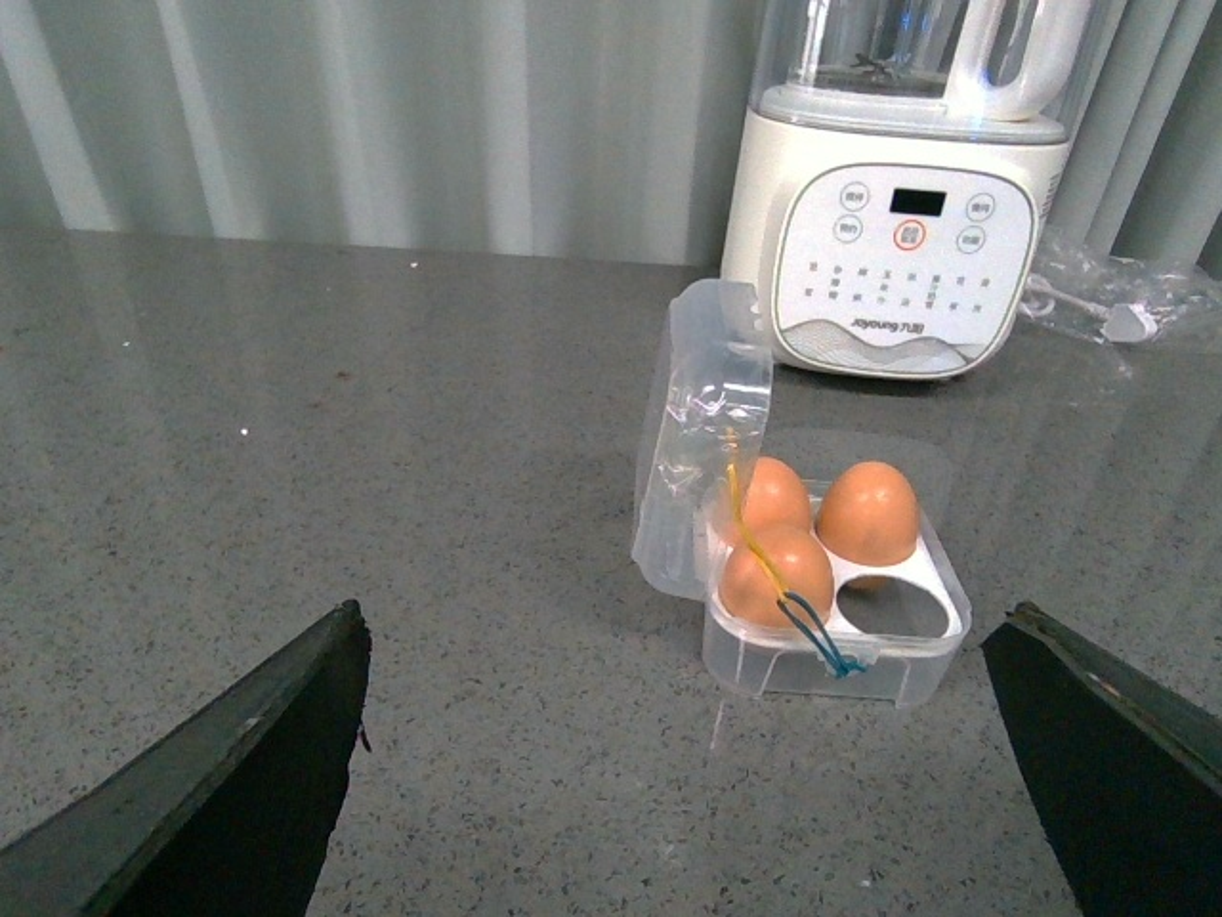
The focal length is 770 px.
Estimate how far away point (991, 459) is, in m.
0.465
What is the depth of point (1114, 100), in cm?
64.8
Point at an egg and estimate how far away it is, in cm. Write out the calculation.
Pixel: (867, 524)
Endpoints: (821, 500), (919, 525)
Size in pixels = sqrt((919 - 821)^2 + (525 - 500)^2) = 101 px
Physical size ≈ 4.1 cm
Distance from the camera = focal length * physical size / size in pixels = 770 * 4.1 / 101 = 31.3 cm
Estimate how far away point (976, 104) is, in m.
0.465
